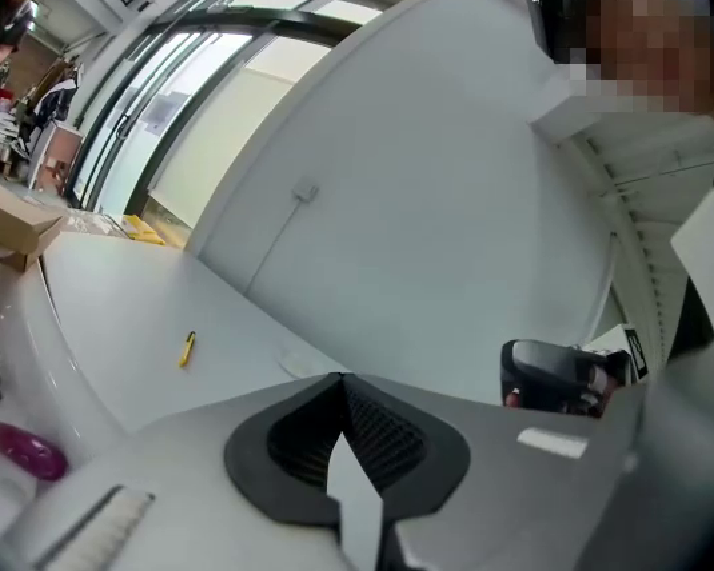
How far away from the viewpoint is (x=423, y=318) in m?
0.849

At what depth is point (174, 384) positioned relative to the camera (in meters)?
0.245

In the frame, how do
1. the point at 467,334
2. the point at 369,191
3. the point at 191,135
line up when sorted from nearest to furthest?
the point at 369,191, the point at 467,334, the point at 191,135

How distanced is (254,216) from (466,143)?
41.31 inches

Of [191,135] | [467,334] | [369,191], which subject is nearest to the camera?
[369,191]

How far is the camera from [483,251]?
84.3 centimetres

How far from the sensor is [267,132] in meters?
0.715

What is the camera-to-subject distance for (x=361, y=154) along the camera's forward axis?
77.0cm

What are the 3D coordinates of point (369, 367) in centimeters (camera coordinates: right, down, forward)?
(5.6, 36.0, 85.0)

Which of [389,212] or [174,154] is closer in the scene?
[389,212]

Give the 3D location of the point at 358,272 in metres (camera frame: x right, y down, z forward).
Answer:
(0.006, -0.052, 0.814)

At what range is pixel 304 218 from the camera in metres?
0.781

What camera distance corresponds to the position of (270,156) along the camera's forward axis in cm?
74.0

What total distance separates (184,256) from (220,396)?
2.283ft

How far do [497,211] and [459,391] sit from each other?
890 millimetres

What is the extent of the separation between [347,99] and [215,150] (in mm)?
951

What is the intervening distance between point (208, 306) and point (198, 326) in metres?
0.121

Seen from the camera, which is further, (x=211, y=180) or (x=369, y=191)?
(x=211, y=180)

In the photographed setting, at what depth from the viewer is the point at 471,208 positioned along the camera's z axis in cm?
82.1

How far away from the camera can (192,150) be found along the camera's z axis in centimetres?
99.1

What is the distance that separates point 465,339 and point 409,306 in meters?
0.329

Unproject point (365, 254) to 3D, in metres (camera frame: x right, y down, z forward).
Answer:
(0.033, -0.128, 0.810)

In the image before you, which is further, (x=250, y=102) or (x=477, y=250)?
(x=250, y=102)
